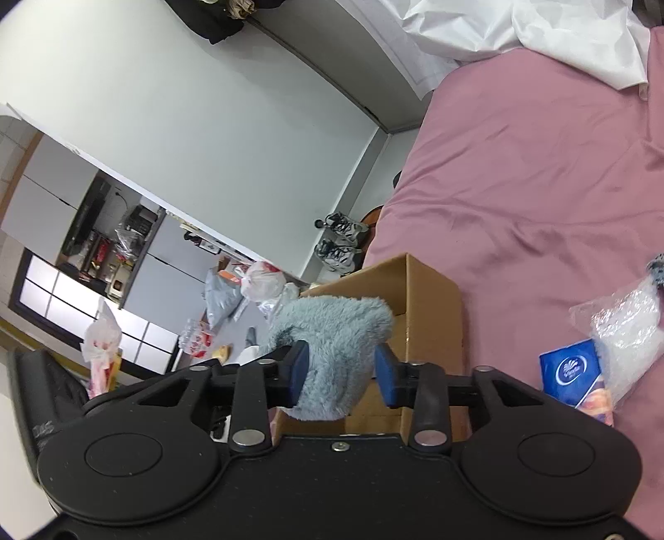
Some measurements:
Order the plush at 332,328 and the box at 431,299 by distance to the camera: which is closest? The plush
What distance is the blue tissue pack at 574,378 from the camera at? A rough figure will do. 0.16m
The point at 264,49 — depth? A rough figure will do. 1.13m
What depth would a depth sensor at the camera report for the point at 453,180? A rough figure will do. 0.37m
